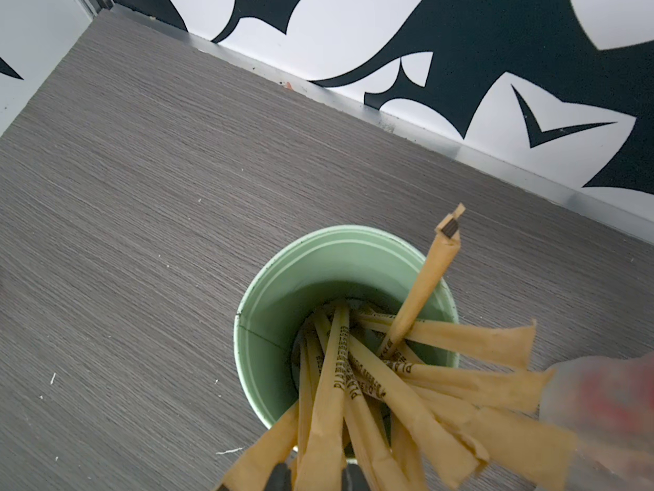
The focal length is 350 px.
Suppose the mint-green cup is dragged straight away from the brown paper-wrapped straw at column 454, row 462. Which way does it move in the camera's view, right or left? left
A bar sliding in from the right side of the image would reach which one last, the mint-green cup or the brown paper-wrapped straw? the mint-green cup
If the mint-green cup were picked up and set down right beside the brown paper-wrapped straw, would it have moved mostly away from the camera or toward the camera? toward the camera
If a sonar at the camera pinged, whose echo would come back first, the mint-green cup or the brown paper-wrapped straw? the brown paper-wrapped straw
